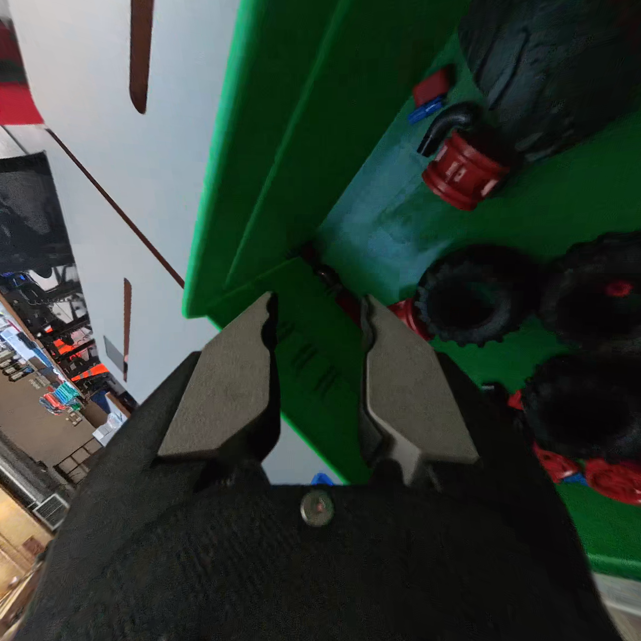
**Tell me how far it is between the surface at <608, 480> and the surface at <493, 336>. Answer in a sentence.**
A straight line from the surface at <608, 480> to the surface at <493, 336> would be 4.8 in long.

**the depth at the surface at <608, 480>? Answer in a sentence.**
The camera sees the surface at <608, 480> at a depth of 6.4 in.

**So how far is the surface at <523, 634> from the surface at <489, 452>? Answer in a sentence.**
distance from the surface at <523, 634> to the surface at <489, 452> is roughly 1.2 in

